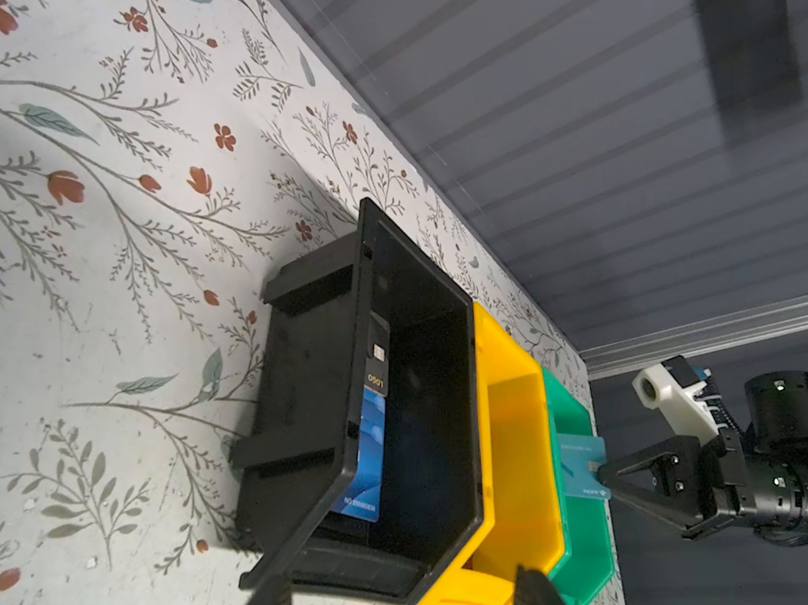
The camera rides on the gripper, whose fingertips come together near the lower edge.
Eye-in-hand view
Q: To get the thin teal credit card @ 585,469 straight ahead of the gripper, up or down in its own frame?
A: down
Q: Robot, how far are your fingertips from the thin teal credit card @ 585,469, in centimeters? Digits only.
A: 39.7
